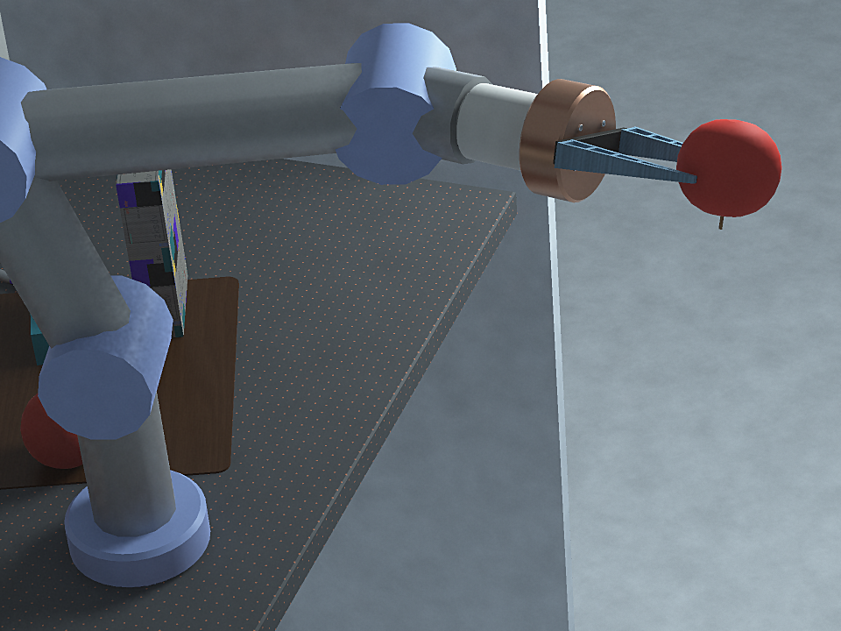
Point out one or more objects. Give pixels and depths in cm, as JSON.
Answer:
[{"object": "box", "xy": [155, 238], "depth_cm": 212.1}]

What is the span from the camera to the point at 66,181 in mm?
2408

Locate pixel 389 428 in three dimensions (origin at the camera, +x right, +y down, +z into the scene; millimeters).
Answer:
(-26, 96, 2098)

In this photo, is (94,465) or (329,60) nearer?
(94,465)

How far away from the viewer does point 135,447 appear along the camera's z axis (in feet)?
6.149

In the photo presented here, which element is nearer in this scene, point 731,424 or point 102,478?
point 102,478

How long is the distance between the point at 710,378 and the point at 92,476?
1588 mm

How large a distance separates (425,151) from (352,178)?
56.4 cm

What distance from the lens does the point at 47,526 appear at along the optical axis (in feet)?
6.542

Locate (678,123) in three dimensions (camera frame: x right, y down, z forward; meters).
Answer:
(0.405, -0.302, 3.871)

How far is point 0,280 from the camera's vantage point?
7.456ft

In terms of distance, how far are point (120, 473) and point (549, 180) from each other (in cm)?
41.1

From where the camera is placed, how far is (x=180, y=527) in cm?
192.8

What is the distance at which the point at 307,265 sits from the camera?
2263 millimetres

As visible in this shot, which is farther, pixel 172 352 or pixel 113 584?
pixel 172 352

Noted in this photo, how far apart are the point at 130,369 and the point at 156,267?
0.345 m

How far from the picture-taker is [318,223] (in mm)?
2317

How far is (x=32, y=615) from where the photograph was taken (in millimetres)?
1910
